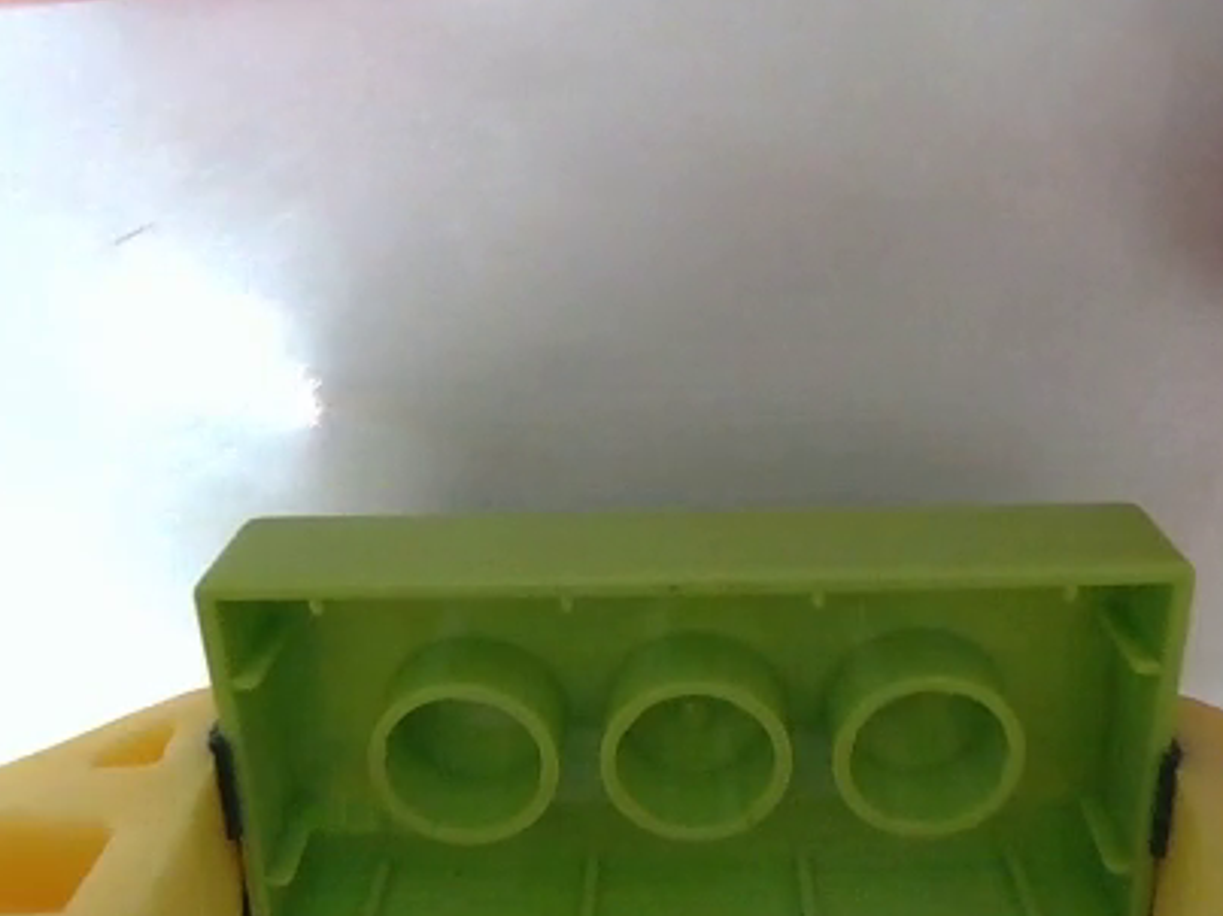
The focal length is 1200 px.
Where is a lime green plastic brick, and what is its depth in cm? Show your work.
Pixel: (872, 735)
Opposite edges: (227, 742), (1168, 731)
Apparent size = sqrt((1168 - 227)**2 + (742 - 731)**2) = 941 px
True size ~ 6.3 cm
Depth = focal length * true size / apparent size = 1200 * 6.3 / 941 = 8.0 cm
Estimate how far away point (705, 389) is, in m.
0.102
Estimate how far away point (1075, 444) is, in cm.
10.1
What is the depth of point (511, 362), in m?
0.102
